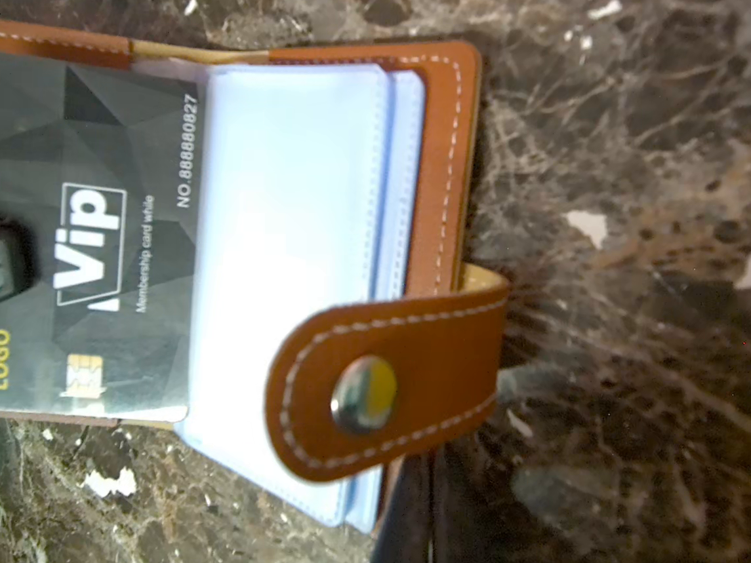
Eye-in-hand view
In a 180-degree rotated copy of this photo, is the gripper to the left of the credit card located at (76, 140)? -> yes
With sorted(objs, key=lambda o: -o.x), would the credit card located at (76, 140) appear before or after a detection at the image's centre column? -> after
